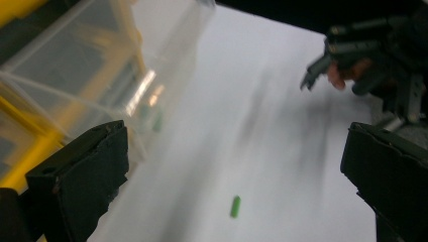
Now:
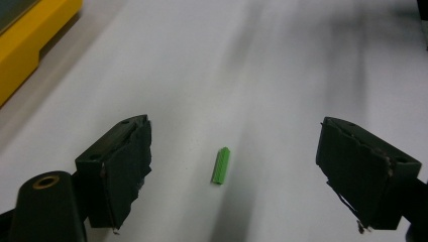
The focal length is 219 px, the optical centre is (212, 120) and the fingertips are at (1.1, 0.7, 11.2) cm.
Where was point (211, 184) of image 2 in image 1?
[229, 217]
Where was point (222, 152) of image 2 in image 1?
[235, 198]
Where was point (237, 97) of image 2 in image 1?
[244, 163]
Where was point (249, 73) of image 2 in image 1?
[252, 147]
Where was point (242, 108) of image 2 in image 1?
[247, 171]
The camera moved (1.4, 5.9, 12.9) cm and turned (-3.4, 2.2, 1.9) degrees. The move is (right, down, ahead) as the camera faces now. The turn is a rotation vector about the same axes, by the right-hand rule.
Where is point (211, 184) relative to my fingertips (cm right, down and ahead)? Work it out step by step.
In image 1: (229, 217)
Lens distortion: small, but the shift is too small to rely on once the turn is undone
Depth ≈ 14.4 cm
Right of the camera = (x - centre x) × depth / focal length = (211 - 212) × 14.4 / 219 = -0.1 cm
Down from the camera = (y - centre y) × depth / focal length = (184 - 120) × 14.4 / 219 = 4.2 cm
From the fingertips = (right, down, depth) - fingertips = (-0.1, 4.2, 14.4) - (1.1, 0.7, 11.2) = (-1.2, 3.5, 3.2) cm
Between the fingers? no
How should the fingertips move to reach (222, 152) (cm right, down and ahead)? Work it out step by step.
In image 1: (235, 198)
Lens distortion: small
With the camera's turn undone = (235, 198) rotated by (3.4, -2.2, -1.9) degrees = (228, 183)
Disparity in y = 183 - 152 = 31 px
Pixels from centre = 183 - 120 = 63 px
Depth = (focal length × move down - pixels from centre × move ahead) / disparity = (219 × 5.9 - 63 × 12.9) / 31 = (1292.1 - 812.7) / 31 = 479.4 / 31 = 15.5 cm
Right of the camera = (x - centre x) × depth / focal length = (222 - 212) × 15.5 / 219 = 0.7 cm
Down from the camera = (y - centre y) × depth / focal length = (152 - 120) × 15.5 / 219 = 2.3 cm
From the fingertips = (right, down, depth) - fingertips = (0.7, 2.3, 15.5) - (1.1, 0.7, 11.2) = (-0.4, 1.6, 4.3) cm
Between the fingers? no
